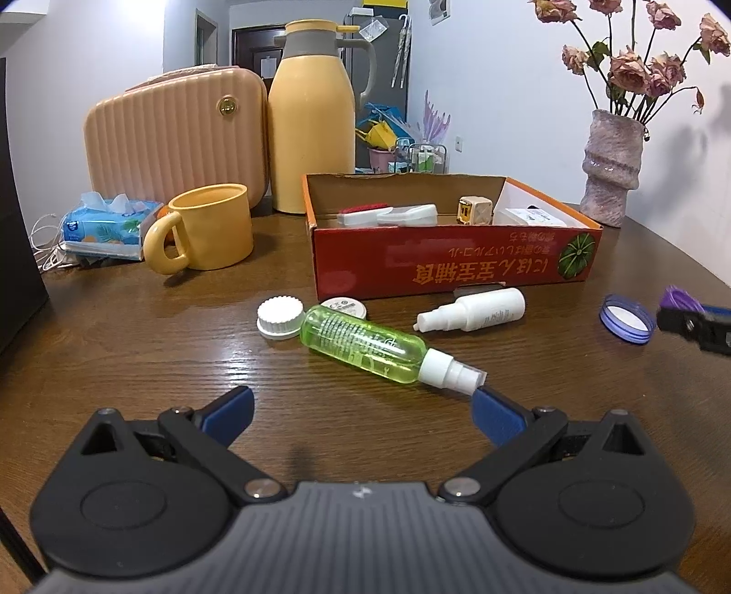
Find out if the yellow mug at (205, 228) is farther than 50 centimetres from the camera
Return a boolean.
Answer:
false
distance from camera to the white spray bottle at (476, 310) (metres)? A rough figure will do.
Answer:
Close to 0.26 metres.
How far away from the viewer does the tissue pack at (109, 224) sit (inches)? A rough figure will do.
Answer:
The camera is 14 inches from the tissue pack at (109, 224).
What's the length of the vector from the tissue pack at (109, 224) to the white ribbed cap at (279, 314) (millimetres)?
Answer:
Close to 296 millimetres.
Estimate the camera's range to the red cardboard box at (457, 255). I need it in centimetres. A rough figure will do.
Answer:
It's roughly 30 centimetres from the lens.
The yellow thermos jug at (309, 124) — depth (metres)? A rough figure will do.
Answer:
Roughly 0.45 metres.
